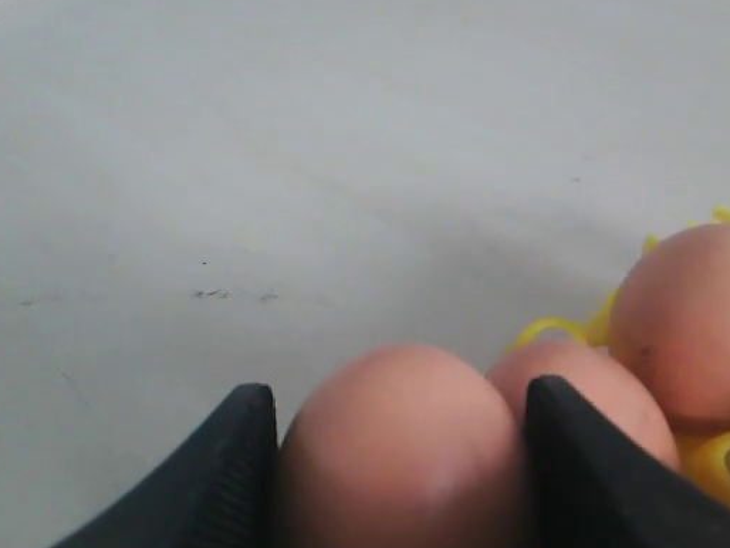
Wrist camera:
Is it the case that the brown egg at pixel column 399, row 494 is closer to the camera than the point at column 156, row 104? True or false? true
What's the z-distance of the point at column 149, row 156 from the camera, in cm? Maybe 35 cm.
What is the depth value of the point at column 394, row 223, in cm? Roughly 28 cm.
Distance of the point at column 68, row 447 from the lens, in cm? The point at column 68, row 447 sits about 25 cm away.
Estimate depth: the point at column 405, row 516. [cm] The depth is 9 cm.
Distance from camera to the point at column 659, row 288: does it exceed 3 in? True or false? true
